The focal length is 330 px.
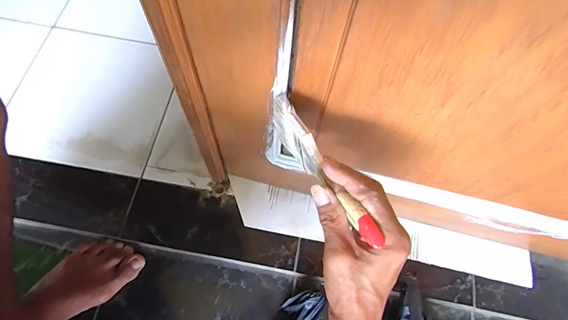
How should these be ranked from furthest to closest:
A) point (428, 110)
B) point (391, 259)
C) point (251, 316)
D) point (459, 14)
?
point (251, 316), point (428, 110), point (391, 259), point (459, 14)

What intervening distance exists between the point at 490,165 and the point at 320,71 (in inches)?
8.80

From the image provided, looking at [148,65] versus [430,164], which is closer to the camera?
[430,164]

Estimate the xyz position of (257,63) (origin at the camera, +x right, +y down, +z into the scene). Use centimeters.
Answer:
(-2.4, -8.7, 30.3)

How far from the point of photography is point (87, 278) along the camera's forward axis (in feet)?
1.679

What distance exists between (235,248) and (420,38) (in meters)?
0.440

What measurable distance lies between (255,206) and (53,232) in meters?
0.344

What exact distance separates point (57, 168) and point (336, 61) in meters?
0.558

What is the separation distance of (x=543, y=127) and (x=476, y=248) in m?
0.365

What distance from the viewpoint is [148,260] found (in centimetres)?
55.6

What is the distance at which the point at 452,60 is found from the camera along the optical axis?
254 mm

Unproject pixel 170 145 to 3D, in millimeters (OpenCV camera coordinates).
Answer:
(-214, -28, 626)

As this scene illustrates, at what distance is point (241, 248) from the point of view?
564mm

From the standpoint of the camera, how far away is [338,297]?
0.274 meters

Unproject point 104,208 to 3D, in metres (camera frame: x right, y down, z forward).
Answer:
(-0.311, 0.085, 0.577)

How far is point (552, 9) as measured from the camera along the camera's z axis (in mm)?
199

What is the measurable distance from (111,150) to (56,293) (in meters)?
0.250

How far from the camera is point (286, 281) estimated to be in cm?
55.4

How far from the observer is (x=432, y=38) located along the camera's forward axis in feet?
0.787

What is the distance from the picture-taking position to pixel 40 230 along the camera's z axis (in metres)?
0.563

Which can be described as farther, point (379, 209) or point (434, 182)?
point (434, 182)

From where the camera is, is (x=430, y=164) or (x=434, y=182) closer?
(x=430, y=164)

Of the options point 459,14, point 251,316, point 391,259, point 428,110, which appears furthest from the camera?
point 251,316
